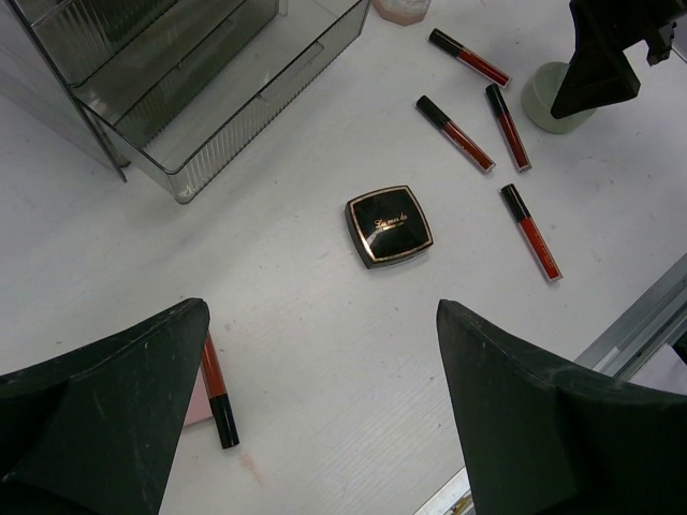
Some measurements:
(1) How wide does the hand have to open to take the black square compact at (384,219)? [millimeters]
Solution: Around 70 millimeters
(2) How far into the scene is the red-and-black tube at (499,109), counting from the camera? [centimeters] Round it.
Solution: Around 45 centimeters
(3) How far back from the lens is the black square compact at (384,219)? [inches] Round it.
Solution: Around 15 inches
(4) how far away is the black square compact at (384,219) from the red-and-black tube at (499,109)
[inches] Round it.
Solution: Around 8 inches
